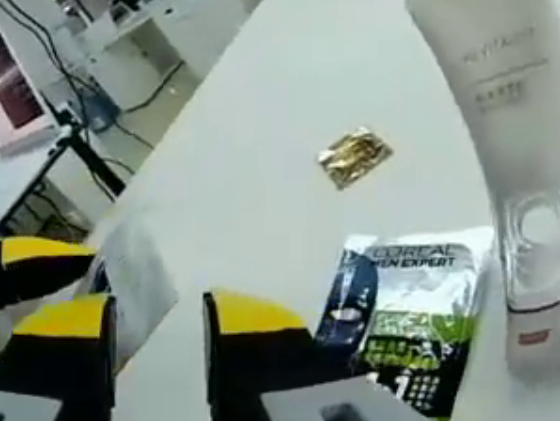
Report the depth value at the white squeeze tube @ column 497, row 85. (in cm) Reply in plain English.

Measured from the camera, the white squeeze tube @ column 497, row 85 is 13.3 centimeters away.

Report the depth value at the gold foil packet @ column 354, row 156. (in cm) Reply in plain English.

Measured from the camera, the gold foil packet @ column 354, row 156 is 39.8 centimeters away.

Report the depth value at the white table @ column 314, row 74. (in cm) Reply in plain English.

Measured from the camera, the white table @ column 314, row 74 is 56.4 centimeters away.

Report the depth value at the spot at column 149, row 77. (in cm) Reply in plain English.

Measured from the camera, the spot at column 149, row 77 is 358.5 centimeters away.

